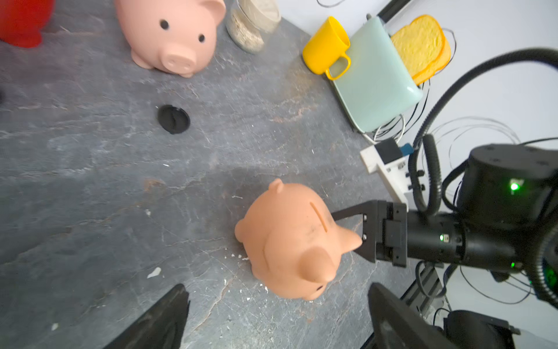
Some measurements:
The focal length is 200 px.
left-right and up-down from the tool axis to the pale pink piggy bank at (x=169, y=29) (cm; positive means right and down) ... [-10.8, -12.3]
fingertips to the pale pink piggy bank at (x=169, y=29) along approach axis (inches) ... 6.9
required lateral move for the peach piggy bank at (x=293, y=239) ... right
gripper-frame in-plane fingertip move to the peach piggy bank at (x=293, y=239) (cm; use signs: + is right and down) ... [1.3, 2.8]
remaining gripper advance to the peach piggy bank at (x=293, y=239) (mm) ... 59
